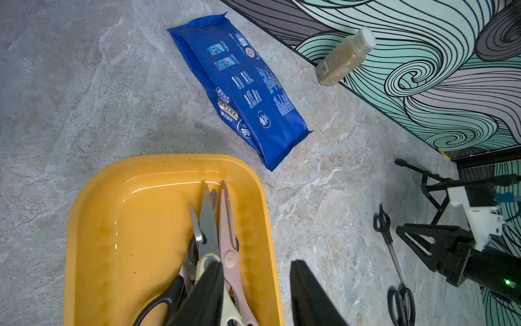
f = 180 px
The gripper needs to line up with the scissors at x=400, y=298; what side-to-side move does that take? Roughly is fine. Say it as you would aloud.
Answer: right: eleven inches
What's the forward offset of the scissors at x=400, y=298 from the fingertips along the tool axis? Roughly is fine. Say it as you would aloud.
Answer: six inches
